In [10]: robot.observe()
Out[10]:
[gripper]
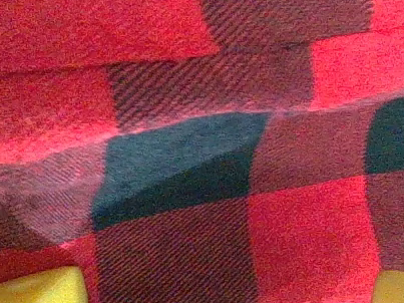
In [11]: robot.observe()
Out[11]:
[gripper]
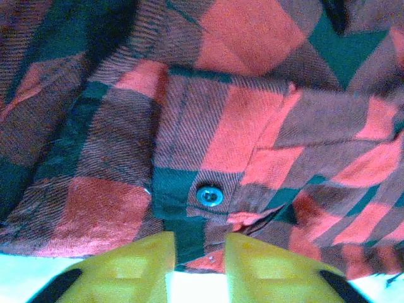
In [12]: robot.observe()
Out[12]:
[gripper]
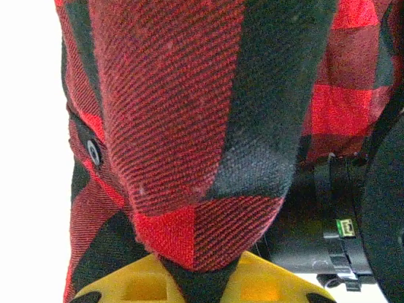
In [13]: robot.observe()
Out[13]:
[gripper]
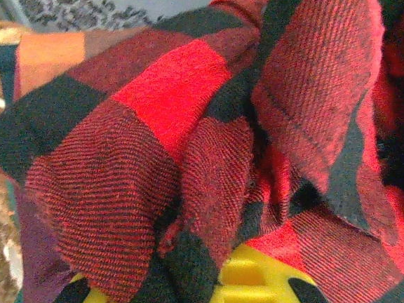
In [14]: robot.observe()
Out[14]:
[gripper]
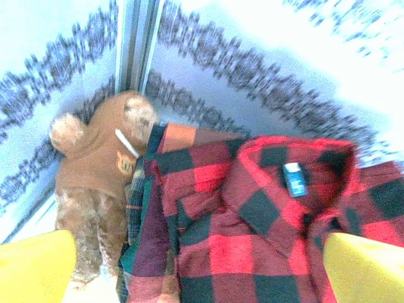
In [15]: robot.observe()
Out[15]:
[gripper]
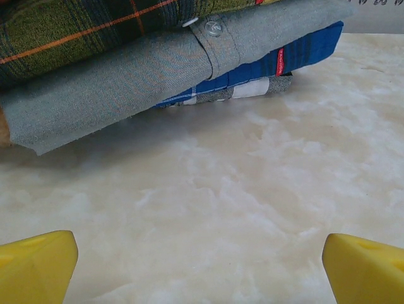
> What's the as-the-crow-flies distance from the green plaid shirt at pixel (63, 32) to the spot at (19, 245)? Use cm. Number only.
11.1
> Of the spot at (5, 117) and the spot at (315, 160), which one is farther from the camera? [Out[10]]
spot at (315, 160)
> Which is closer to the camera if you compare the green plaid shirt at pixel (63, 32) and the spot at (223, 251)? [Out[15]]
green plaid shirt at pixel (63, 32)
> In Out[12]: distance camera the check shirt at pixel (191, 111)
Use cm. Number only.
5.3
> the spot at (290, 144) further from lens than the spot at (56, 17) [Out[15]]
yep
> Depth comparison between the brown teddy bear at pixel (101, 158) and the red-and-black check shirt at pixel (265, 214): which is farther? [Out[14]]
brown teddy bear
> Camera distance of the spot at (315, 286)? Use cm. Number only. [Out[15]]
14.7
